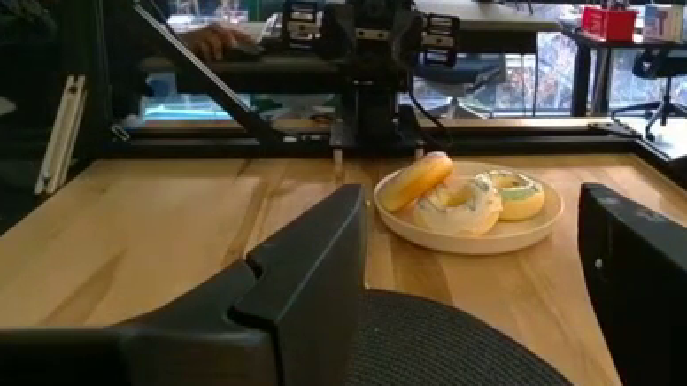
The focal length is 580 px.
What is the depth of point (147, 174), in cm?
67.8
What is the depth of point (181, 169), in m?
0.70
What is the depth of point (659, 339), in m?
0.08
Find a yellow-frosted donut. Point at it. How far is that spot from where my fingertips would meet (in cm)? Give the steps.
Where the fingertips would meet: pixel (481, 206), depth ≈ 10.9 cm
Yellow-frosted donut: pixel (427, 170), depth ≈ 56.0 cm
Forward = object depth - fingertip depth = 56.0 - 10.9 = 45.1 cm
Right of the fingertips ≈ -0.9 cm
Down from the fingertips ≈ 4.2 cm
Distance = √(forward² + right² + down²) = √(45.1² + (-0.9)² + 4.2²) = 45.3 cm
